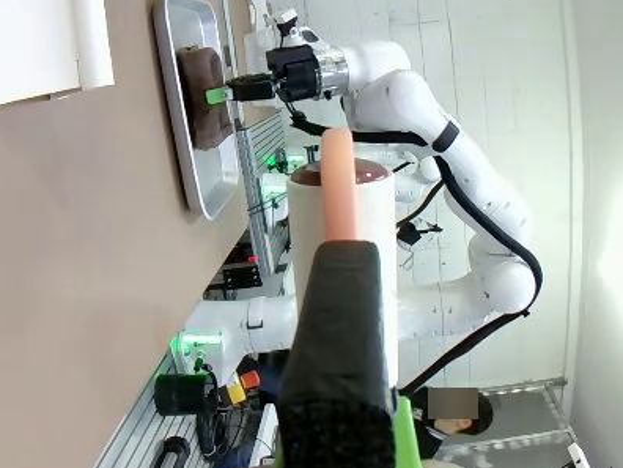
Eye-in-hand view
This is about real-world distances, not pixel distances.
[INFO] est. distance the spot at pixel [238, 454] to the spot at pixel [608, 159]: 115.2 inches
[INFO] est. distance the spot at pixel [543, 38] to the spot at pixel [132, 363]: 144.9 inches
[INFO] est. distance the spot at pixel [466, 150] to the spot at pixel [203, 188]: 17.3 inches
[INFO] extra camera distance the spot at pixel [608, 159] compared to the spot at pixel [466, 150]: 89.4 inches
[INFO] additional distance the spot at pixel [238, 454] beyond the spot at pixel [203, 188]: 13.0 inches
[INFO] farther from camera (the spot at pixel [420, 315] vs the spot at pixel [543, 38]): the spot at pixel [543, 38]
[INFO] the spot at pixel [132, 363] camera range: 24.0 inches
